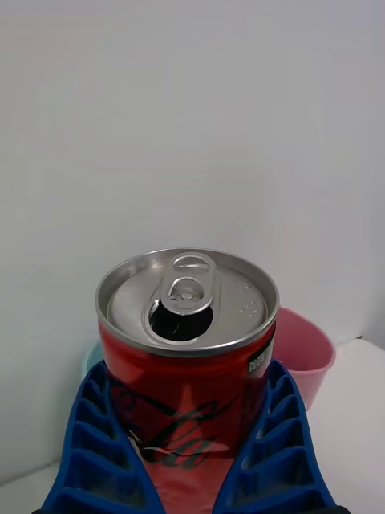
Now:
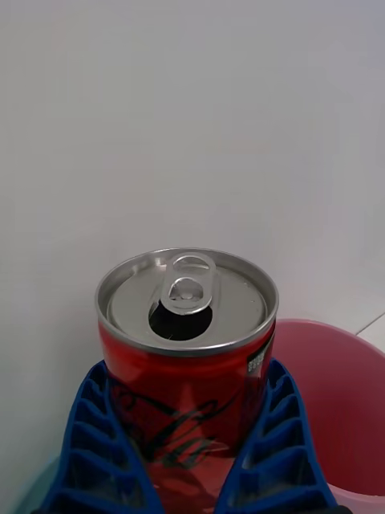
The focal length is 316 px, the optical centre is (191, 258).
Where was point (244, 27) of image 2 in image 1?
[229, 132]
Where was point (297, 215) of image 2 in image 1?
[261, 232]
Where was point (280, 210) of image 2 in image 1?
[249, 226]
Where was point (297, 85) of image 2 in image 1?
[258, 158]
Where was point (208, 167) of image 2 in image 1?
[208, 193]
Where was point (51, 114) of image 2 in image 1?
[145, 160]
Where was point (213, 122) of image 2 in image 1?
[213, 172]
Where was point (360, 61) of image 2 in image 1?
[296, 149]
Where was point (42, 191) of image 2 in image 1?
[135, 191]
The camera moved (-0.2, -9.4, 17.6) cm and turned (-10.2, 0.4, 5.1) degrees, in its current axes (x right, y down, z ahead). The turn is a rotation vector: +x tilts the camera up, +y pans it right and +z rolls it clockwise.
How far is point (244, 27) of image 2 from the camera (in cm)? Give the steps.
Same point in image 1: (229, 132)
Lens distortion: small
With the camera's turn undone = (229, 132) rotated by (10.2, -0.4, -5.1) degrees = (215, 58)
Disparity in y = 58 − 27 = 31 px
Pixels from centre = 58 − 258 = -200 px
Depth = (focal length × move down − pixels from centre × move ahead) / disparity = (316 × (-9.4) − (-200) × 17.6) / 31 = (-2970.4 − (-3520)) / 31 = 549.6 / 31 = 17.7 cm
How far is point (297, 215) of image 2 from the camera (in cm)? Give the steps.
Same point in image 1: (261, 232)
Lens distortion: small
With the camera's turn undone = (261, 232) rotated by (10.2, -0.4, -5.1) degrees = (256, 168)
Disparity in y = 168 − 215 = -47 px
Pixels from centre = 168 − 258 = -90 px
Depth = (focal length × move down − pixels from centre × move ahead) / disparity = (316 × (-9.4) − (-90) × 17.6) / (-47) = (-2970.4 − (-1584)) / (-47) = -1386.4 / (-47) = 29.5 cm
